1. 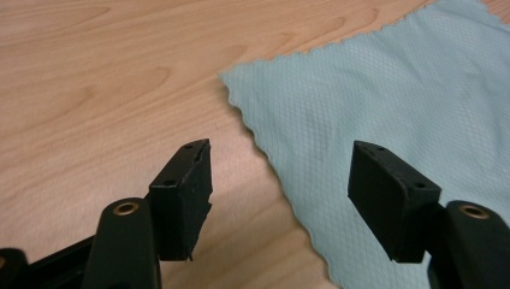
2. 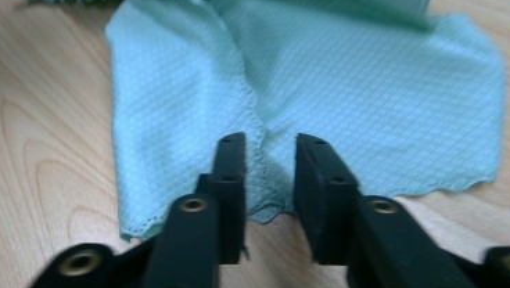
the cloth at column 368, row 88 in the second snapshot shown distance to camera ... 12cm
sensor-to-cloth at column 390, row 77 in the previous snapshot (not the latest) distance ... 17cm
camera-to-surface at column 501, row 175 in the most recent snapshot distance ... 11cm
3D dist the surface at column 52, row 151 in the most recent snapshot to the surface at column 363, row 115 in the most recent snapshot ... 13cm
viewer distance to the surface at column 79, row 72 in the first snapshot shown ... 14cm
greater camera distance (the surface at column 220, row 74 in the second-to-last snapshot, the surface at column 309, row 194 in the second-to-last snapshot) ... The surface at column 220, row 74 in the second-to-last snapshot
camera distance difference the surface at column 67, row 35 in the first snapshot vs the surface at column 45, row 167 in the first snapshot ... 4cm
